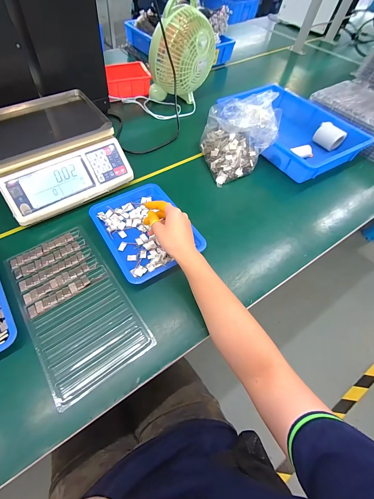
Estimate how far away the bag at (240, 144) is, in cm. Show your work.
Opposite edges: (233, 97), (233, 180)
True size ≈ 20.9 cm
Apparent size = 180 − 97 = 83 px
Focal length ≈ 230 px
Distance = focal length × true size ÷ apparent size = 230 × 20.9 ÷ 83 = 57.9 cm
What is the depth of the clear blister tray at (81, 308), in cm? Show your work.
Opposite edges: (25, 250), (108, 378)
True size ≈ 27.3 cm
Apparent size = √((108 − 25)² + (378 − 250)²) = 153 px
Distance = focal length × true size ÷ apparent size = 230 × 27.3 ÷ 153 = 41.0 cm
